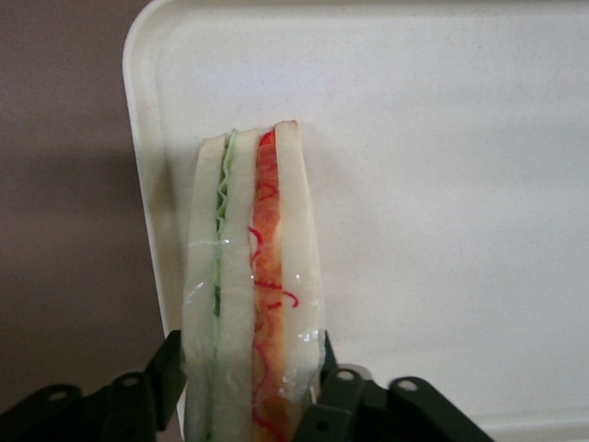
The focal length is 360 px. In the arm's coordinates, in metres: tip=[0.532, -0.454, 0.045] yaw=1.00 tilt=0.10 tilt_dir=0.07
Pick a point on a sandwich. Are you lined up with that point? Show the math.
Sandwich: at (251, 285)
Spot straight below the gripper: (271, 300)
Offset right in the image ≈ -0.005 m
Offset up in the image ≈ 0.041 m
Image right, in the arm's axes = (cos(yaw), sin(yaw)) = (cos(1.00), sin(1.00)) = (0.540, 0.841)
Image up, in the arm's axes = (-sin(yaw), cos(yaw)) = (-0.841, 0.540)
Move = offset right · image right + offset up · image up = -0.005 · (0.540, 0.841) + 0.041 · (-0.841, 0.540) = (-0.037, 0.018) m
Goal = tip + move = (0.532, -0.454) + (-0.037, 0.018) = (0.495, -0.436) m
Distance to move = √((-0.037)² + 0.018²) = 0.041 m
Lined up (within 0.02 m)? 0.041 ≥ 0.02, so no
